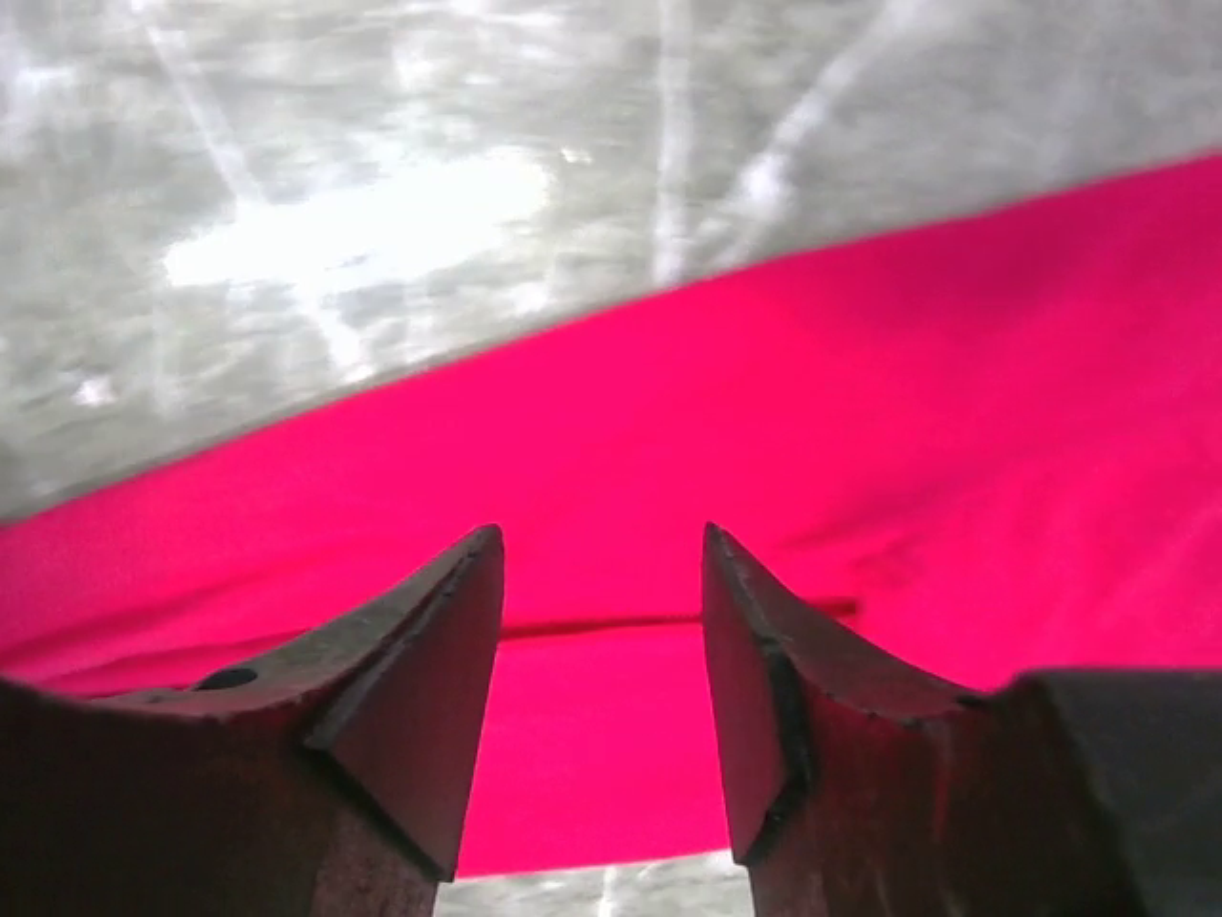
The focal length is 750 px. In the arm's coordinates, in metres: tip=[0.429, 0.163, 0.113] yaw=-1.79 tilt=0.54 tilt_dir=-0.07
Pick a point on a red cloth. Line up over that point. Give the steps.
Red cloth: pixel (951, 425)
Spot straight below the gripper: (640, 410)
Offset right in the picture ~ 0.097 m
Offset up in the picture ~ -0.003 m
Picture right, in the arm's axes = (cos(yaw), sin(yaw)) = (cos(-1.79), sin(-1.79)) = (-0.217, -0.976)
Picture up, in the arm's axes = (-sin(yaw), cos(yaw)) = (0.976, -0.217)
Move = offset right * picture right + offset up * picture up = 0.097 * (-0.217, -0.976) + (-0.003) * (0.976, -0.217) = (-0.024, -0.094) m
Goal = tip + move = (0.429, 0.163) + (-0.024, -0.094) = (0.405, 0.069) m
Length of the move = sqrt((-0.024)**2 + (-0.094)**2) = 0.097 m
Lined up before the move (within 0.02 m)? 0.097 >= 0.02, so no
